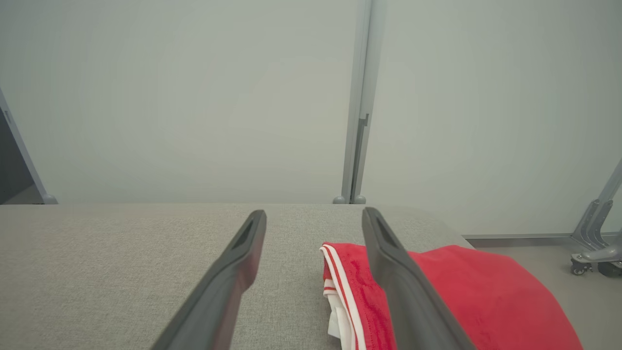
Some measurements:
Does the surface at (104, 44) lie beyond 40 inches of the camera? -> No
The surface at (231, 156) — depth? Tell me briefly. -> It's about 26.9 inches away.
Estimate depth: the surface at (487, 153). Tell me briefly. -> The surface at (487, 153) sits about 28.1 inches away.
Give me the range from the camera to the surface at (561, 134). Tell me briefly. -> It's 27.5 inches away.
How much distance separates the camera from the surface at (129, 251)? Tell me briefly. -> It's 12.3 inches away.
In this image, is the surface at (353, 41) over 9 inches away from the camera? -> Yes
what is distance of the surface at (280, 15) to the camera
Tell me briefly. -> About 21.6 inches from the camera.
